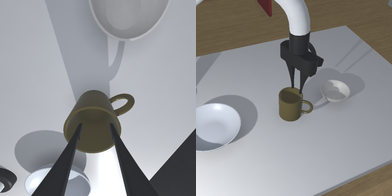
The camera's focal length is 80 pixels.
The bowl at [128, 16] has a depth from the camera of 132 mm.
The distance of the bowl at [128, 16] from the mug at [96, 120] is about 204 mm.
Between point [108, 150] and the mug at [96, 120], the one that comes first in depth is the mug at [96, 120].
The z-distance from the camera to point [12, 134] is 207 mm.
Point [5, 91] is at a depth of 171 mm.
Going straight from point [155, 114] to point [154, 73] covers 100 mm.
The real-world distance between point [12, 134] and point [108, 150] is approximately 259 mm.
